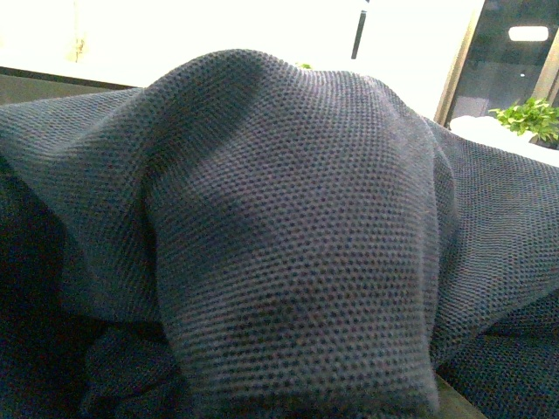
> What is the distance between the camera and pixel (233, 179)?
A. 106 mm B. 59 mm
B
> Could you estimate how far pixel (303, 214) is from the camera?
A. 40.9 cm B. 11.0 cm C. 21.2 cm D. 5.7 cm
D
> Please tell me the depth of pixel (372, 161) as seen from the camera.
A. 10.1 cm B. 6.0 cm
B
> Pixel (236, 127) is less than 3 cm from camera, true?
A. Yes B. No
B
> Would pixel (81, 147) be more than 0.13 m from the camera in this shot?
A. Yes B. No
B
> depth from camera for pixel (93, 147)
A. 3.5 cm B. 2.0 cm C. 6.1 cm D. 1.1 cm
C
